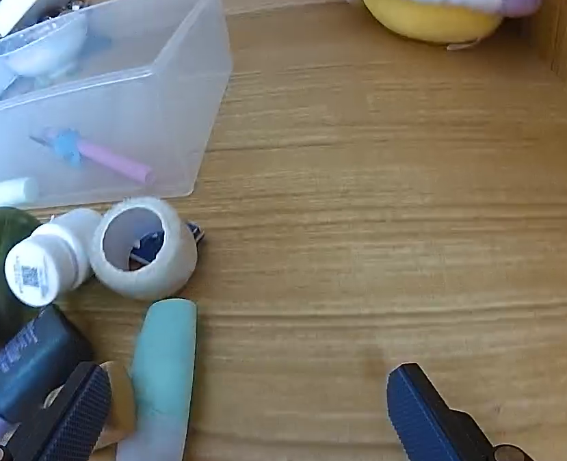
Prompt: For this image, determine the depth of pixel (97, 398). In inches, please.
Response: It's about 3.7in away.

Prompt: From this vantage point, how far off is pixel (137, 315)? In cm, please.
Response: 16.2cm from the camera.

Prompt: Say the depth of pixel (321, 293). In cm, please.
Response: Roughly 16.0cm.

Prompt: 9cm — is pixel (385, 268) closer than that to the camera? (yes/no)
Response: no

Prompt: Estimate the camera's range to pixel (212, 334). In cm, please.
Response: Around 15.3cm.

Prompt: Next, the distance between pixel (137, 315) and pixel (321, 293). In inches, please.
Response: Close to 2.9in.

